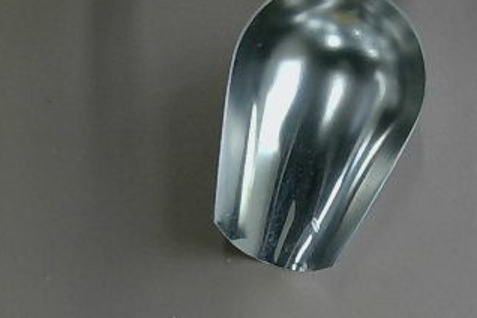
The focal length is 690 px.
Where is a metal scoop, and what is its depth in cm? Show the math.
Location: (326, 78)
Endpoints: (235, 55), (424, 81)
Size in the image = √((424 − 235)² + (81 − 55)²) = 191 px
Physical size ≈ 9.2 cm
Distance from the camera = focal length × physical size ÷ size in the image = 690 × 9.2 ÷ 191 = 33.2 cm
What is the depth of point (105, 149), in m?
0.381
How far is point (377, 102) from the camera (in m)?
0.346
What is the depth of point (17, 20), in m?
0.384
